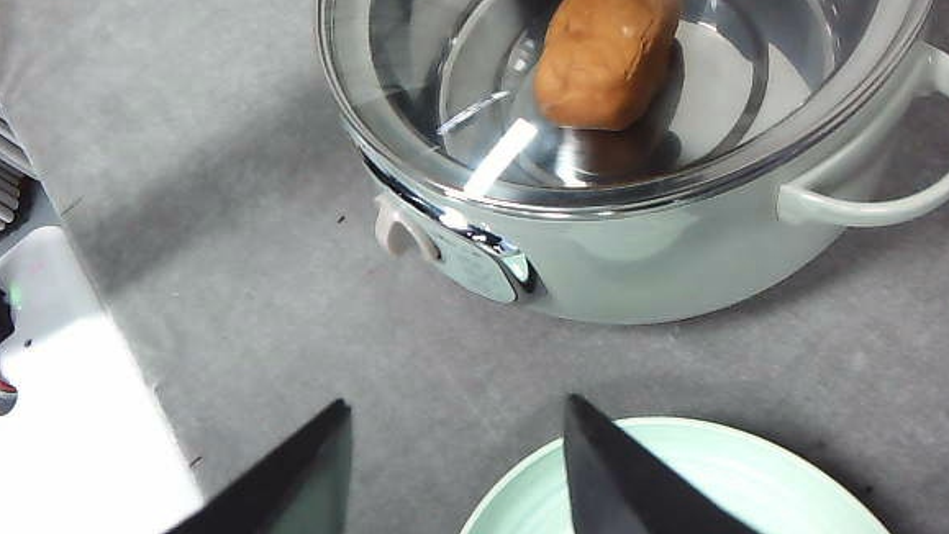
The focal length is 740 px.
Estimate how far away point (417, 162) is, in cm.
29.2
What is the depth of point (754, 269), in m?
0.298
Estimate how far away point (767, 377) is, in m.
0.341
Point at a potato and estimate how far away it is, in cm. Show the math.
Position in the image: (602, 67)
Edge pixels: (550, 26), (669, 59)
Size in the image = sqrt((669 - 550)^2 + (59 - 26)^2) = 123 px
Real size: about 5.6 cm
Depth = focal length * real size / size in the image = 740 * 5.6 / 123 = 33.7 cm
